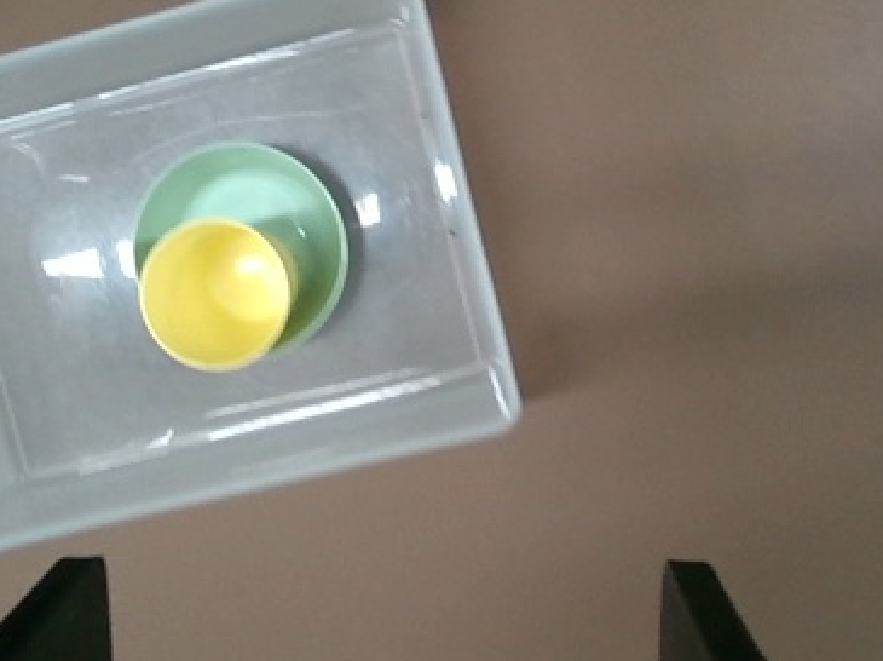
Compute the lateral displacement of the yellow cup from the center of the fingertips. Say it as you would aloud.

Left by twelve centimetres.

Along the approach direction, how far must the gripper still advance to reach the yellow cup? Say it as you would aloud.

Thirty-five centimetres.

